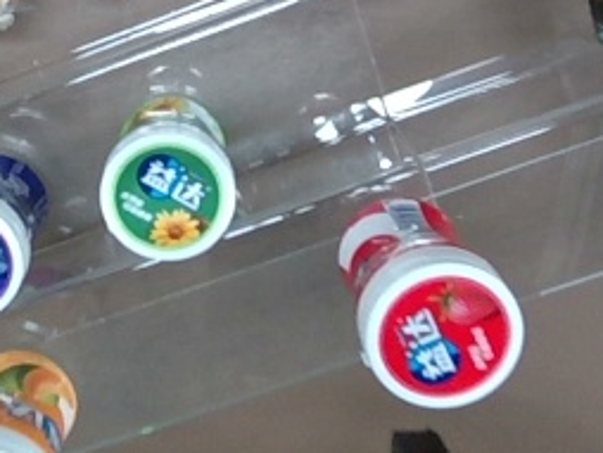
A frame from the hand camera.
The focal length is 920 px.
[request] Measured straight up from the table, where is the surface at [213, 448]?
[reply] 0.0 inches
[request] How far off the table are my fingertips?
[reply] 15.2 inches
